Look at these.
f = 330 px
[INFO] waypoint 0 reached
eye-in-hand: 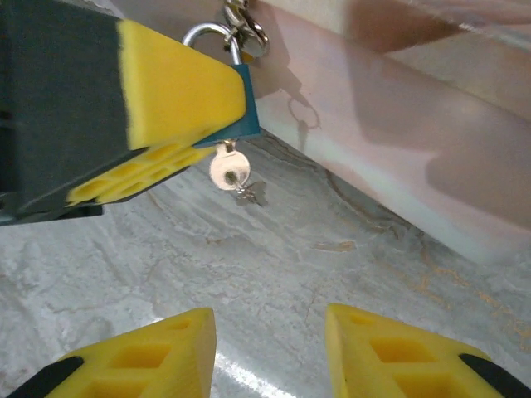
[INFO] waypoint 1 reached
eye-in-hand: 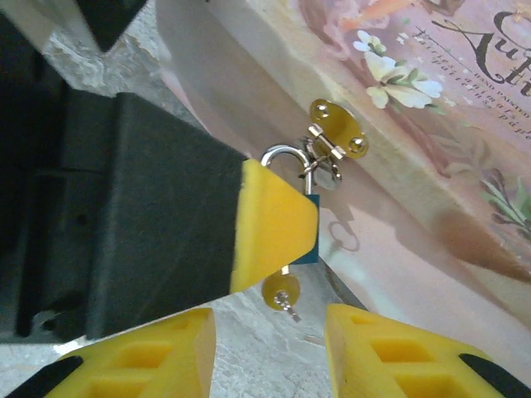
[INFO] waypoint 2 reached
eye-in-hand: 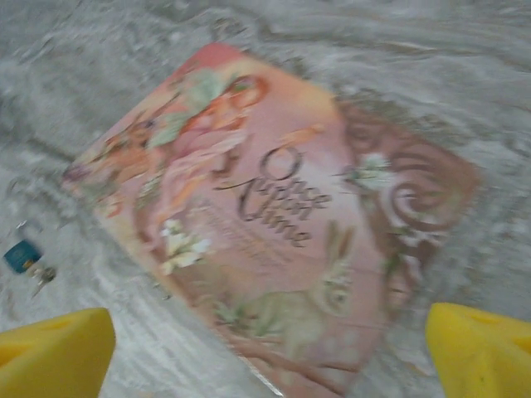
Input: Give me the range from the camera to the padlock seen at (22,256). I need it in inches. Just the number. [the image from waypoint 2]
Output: 12.2
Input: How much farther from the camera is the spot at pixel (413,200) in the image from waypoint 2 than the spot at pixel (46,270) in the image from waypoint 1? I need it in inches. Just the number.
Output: 4.8
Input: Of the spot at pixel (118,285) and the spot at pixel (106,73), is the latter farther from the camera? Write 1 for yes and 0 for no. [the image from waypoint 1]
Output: 1
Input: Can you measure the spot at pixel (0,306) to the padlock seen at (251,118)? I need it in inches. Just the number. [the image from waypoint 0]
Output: 11.1
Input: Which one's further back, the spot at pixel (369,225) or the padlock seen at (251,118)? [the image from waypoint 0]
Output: spot at pixel (369,225)
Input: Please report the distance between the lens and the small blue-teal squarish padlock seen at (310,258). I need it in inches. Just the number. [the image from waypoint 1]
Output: 4.4
